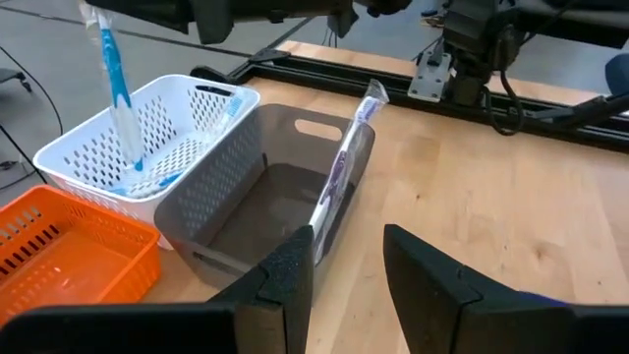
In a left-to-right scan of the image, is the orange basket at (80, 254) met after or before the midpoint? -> before
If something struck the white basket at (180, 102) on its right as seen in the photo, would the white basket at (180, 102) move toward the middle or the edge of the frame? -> the edge
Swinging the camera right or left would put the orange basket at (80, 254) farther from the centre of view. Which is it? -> right
